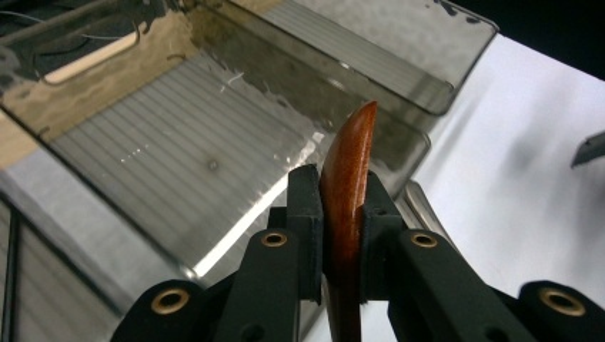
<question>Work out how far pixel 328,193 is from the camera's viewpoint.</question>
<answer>8.6 centimeters.</answer>
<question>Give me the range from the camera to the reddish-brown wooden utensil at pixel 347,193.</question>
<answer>8.0 centimeters.</answer>
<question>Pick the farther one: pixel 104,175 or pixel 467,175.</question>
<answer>Pixel 467,175.</answer>
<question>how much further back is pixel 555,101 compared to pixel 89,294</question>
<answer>15.7 centimeters.</answer>
